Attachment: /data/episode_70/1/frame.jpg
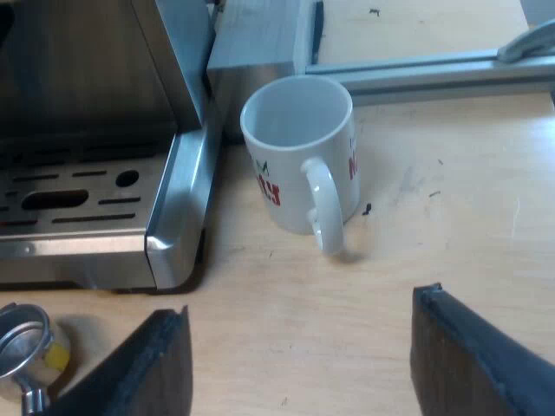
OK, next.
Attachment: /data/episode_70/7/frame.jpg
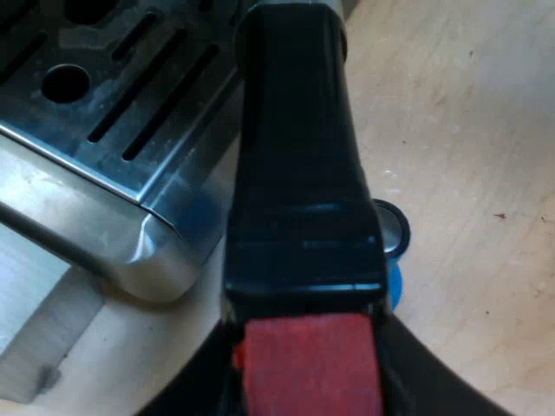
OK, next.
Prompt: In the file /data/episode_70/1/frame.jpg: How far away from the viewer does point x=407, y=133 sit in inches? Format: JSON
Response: {"estimate_in": 19.0}

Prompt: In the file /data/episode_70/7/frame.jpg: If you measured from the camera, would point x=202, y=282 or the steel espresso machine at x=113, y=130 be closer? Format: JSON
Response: {"estimate": "steel espresso machine at x=113, y=130"}

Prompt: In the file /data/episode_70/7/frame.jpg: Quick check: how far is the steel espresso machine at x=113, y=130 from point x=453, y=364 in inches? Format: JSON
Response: {"estimate_in": 6.9}

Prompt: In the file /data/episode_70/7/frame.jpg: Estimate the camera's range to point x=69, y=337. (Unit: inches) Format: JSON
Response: {"estimate_in": 8.5}

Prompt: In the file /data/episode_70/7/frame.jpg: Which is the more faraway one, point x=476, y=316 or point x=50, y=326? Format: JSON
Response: {"estimate": "point x=476, y=316"}

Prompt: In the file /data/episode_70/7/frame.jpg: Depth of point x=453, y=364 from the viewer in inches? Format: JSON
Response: {"estimate_in": 9.2}

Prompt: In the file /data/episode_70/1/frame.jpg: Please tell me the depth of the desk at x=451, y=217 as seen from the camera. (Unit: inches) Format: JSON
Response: {"estimate_in": 16.3}

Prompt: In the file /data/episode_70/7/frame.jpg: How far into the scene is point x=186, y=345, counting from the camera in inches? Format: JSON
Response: {"estimate_in": 9.0}

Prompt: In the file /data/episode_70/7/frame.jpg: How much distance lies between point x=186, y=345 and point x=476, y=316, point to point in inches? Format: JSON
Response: {"estimate_in": 5.2}

